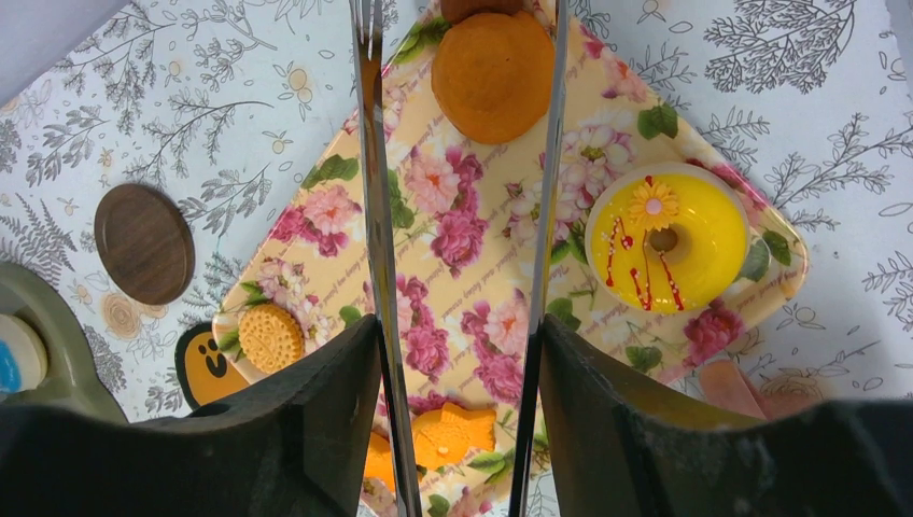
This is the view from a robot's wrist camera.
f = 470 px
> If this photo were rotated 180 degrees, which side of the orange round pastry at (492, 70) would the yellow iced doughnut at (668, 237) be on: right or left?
left
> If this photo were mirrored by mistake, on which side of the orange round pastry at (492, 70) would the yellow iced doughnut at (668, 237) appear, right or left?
left
